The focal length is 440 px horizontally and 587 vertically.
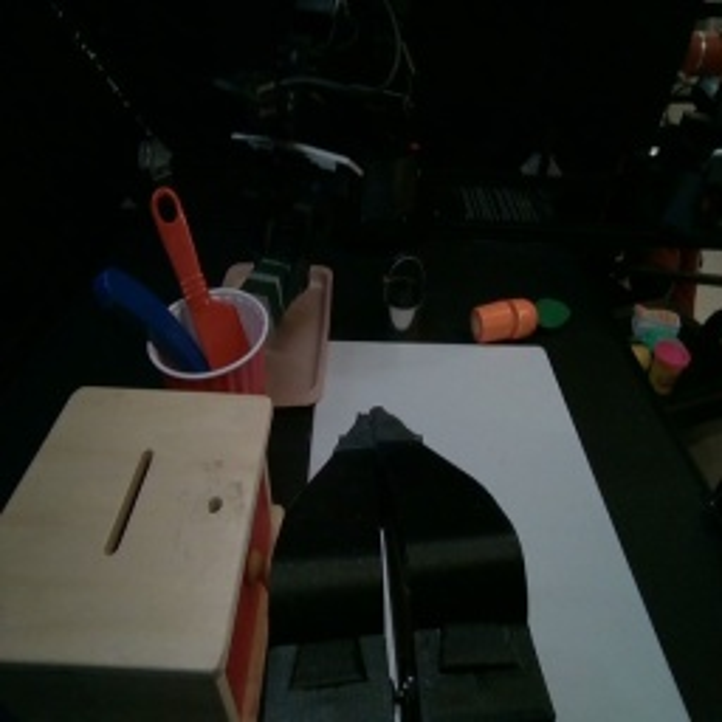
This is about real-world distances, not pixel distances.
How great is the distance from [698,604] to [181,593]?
364mm

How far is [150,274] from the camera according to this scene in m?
0.58

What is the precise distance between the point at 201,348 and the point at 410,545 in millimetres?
308

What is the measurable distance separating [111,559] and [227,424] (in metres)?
0.08

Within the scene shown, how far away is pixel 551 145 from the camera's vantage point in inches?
29.14

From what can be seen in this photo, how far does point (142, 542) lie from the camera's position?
21.9 centimetres

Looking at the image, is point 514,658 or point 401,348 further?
point 401,348

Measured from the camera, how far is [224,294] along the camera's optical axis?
0.37 m

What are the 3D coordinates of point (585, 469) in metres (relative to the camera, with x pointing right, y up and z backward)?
(0.206, -0.070, -0.398)

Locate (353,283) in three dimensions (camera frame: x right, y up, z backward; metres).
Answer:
(-0.010, 0.085, -0.576)

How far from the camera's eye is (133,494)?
0.24 metres

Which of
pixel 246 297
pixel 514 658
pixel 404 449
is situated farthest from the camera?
pixel 246 297

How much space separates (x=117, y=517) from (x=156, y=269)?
0.42 meters

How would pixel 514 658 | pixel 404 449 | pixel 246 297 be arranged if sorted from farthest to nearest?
pixel 246 297, pixel 404 449, pixel 514 658

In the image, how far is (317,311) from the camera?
0.53 meters

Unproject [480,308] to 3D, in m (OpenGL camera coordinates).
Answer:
(0.138, 0.052, -0.503)

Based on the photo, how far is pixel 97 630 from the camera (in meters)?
0.19

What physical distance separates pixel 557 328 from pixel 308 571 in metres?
0.51

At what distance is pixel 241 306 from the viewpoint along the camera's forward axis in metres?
0.37

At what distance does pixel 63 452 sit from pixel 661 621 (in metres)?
0.41

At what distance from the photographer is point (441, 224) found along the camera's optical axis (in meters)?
0.65

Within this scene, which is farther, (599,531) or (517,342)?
(517,342)

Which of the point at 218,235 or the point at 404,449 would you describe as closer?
the point at 404,449
